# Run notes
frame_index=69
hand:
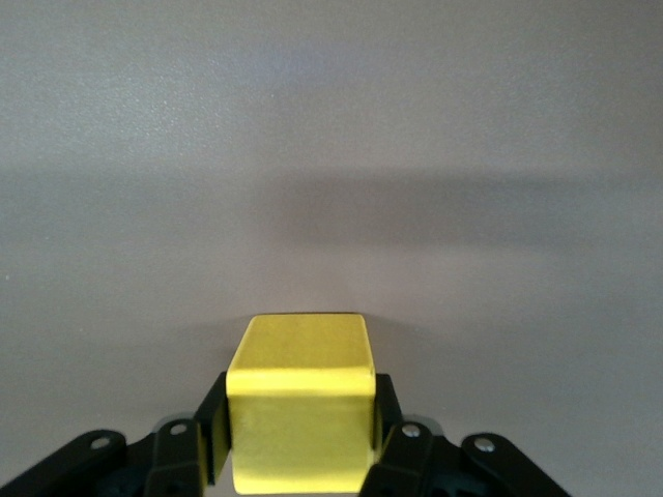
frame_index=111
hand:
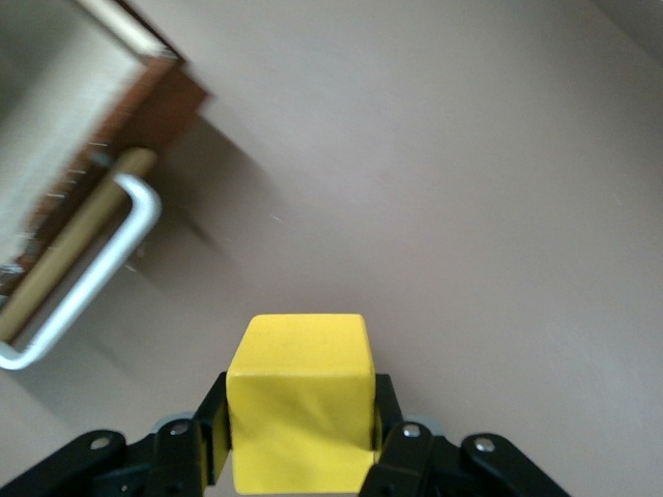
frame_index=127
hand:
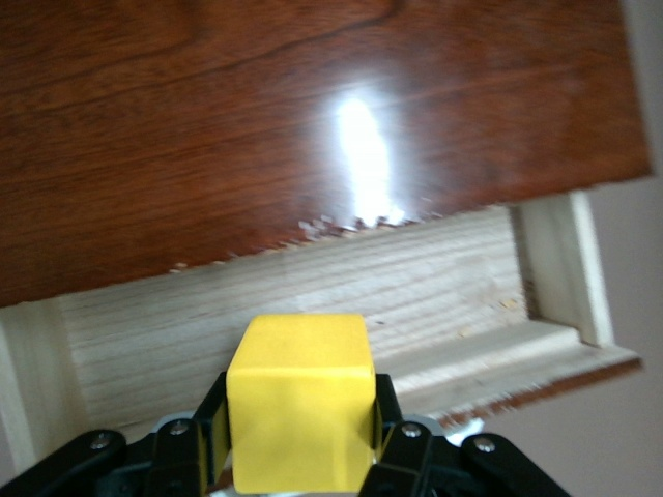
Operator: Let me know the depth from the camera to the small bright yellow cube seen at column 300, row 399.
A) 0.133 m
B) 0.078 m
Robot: A
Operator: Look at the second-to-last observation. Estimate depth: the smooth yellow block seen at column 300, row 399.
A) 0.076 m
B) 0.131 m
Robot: B
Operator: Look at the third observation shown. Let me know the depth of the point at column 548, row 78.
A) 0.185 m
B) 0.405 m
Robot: A
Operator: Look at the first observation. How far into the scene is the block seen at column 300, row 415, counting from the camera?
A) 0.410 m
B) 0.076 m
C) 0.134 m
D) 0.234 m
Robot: C
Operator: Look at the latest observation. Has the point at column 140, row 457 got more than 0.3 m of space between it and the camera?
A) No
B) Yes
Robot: A
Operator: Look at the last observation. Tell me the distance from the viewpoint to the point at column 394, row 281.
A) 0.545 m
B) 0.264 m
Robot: B
